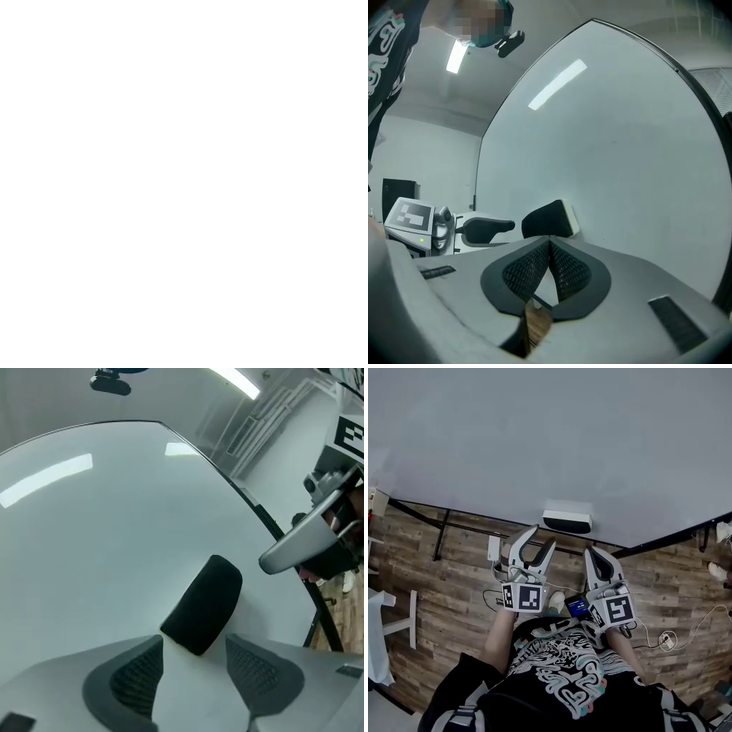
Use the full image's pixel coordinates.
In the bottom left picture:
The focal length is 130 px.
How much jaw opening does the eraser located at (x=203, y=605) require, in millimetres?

52 millimeters

